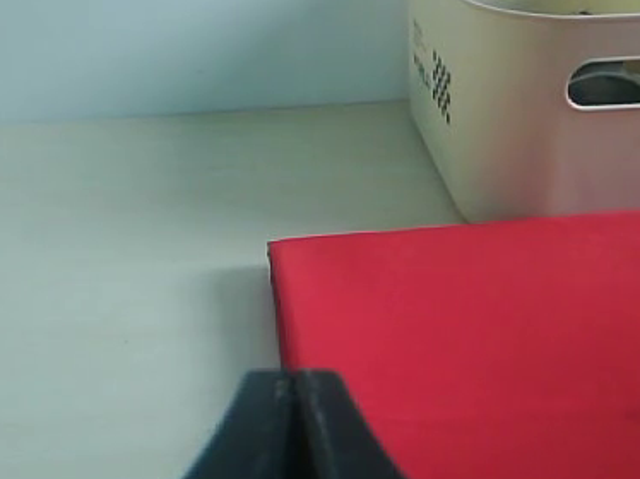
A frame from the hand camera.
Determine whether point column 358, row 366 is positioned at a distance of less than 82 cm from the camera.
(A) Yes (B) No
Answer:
(A) Yes
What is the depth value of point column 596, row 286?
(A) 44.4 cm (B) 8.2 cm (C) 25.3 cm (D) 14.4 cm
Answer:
(A) 44.4 cm
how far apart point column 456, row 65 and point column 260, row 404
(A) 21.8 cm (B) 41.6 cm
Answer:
(B) 41.6 cm
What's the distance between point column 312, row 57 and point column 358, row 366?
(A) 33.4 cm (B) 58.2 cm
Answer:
(A) 33.4 cm
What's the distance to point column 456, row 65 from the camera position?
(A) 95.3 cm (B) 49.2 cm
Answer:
(B) 49.2 cm
